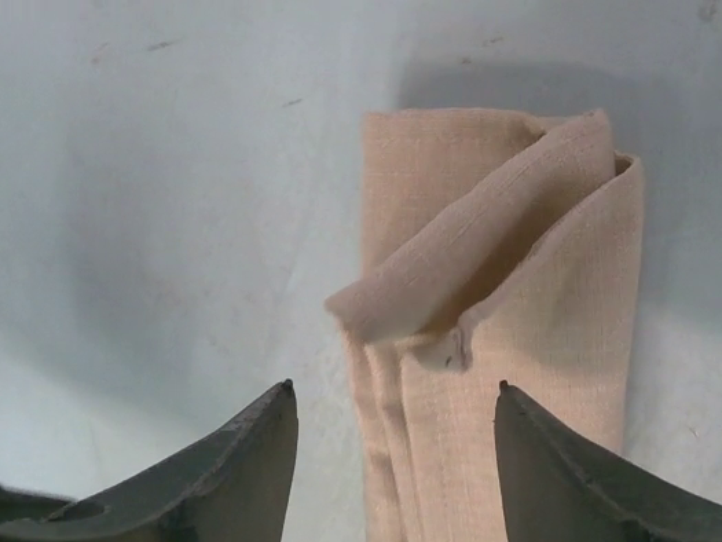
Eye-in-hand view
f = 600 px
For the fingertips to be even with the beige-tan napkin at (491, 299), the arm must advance 0.7 inches.
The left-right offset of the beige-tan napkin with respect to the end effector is 1.0 inches right.
